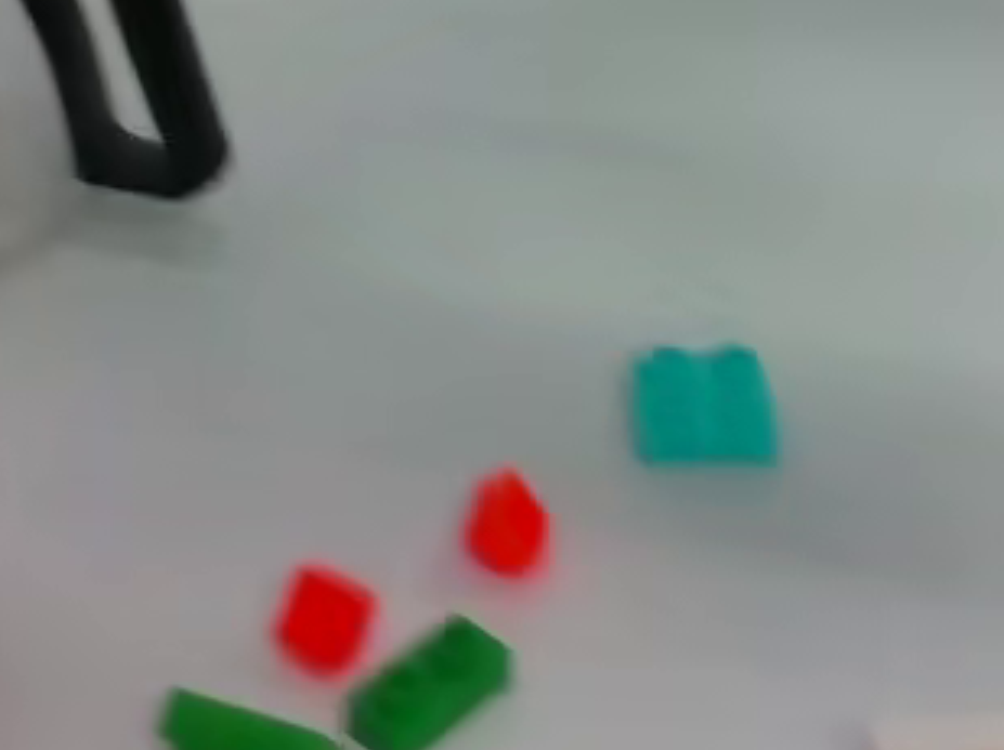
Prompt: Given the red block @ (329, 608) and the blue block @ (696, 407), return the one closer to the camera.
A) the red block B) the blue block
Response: A

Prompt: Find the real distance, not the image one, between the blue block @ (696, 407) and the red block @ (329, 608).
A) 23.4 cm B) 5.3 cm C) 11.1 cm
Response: C

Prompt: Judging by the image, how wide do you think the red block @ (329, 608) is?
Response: 1.9 cm

